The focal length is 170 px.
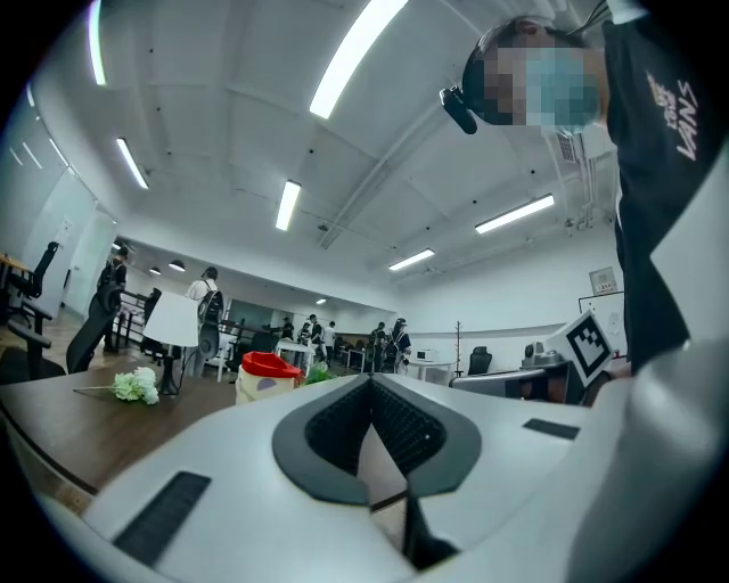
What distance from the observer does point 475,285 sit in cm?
358.3

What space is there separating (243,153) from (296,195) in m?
1.555

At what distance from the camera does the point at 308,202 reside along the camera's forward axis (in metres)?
3.207

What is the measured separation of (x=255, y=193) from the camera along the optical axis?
2949 millimetres

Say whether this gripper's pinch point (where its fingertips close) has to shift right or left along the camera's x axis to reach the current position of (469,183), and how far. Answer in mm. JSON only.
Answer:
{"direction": "right", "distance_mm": 1653}

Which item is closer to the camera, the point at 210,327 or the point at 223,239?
the point at 210,327

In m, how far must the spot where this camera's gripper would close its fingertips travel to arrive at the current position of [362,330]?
5.726

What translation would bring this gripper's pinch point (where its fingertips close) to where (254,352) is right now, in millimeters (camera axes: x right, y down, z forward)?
(-399, 171, 417)

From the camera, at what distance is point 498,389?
0.436 ft

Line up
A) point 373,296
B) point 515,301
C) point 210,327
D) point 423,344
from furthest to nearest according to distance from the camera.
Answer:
point 373,296, point 423,344, point 515,301, point 210,327

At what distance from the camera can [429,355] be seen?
3.779 meters

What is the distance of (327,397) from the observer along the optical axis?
0.078 meters

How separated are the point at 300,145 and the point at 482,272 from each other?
4.364 m

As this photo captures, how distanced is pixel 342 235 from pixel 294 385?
386.4 cm

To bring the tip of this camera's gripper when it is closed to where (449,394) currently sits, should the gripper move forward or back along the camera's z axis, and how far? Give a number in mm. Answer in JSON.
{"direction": "back", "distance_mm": 39}

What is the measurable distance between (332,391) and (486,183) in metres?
3.314

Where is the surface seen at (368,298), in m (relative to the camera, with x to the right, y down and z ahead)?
(0.094, 0.285, 4.954)

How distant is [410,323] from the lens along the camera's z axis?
4.904 meters

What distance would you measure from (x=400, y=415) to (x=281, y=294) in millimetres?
5811

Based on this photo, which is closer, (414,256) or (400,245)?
(414,256)

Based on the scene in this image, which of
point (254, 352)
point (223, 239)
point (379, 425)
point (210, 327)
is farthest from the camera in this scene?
point (223, 239)

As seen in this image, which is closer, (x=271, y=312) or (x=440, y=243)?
(x=440, y=243)

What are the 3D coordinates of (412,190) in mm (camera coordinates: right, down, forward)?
(810, -1677, 2639)

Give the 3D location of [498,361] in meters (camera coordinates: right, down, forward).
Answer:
(2.609, 1.426, 2.734)

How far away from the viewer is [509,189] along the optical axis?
2063mm

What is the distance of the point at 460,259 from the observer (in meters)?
3.629

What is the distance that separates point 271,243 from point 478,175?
444.5 cm
